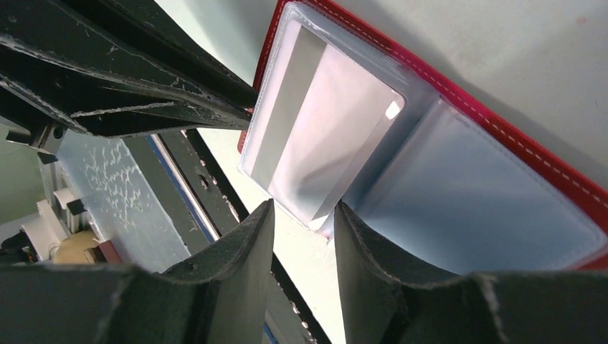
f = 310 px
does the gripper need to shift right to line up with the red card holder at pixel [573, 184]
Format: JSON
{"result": true}
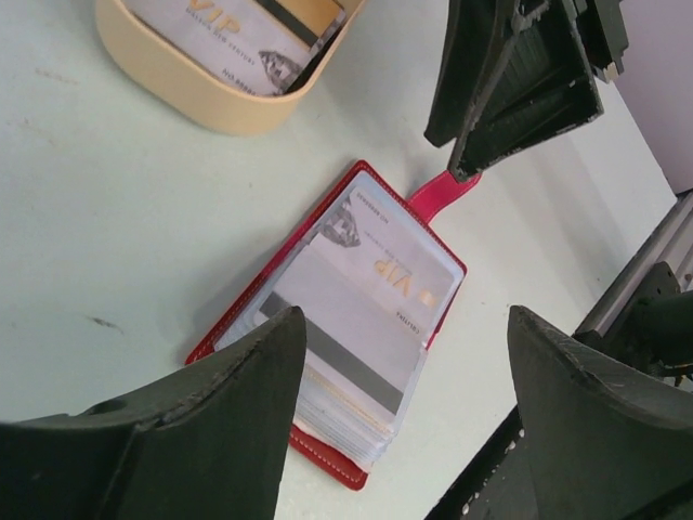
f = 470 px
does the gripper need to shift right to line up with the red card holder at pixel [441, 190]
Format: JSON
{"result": true}
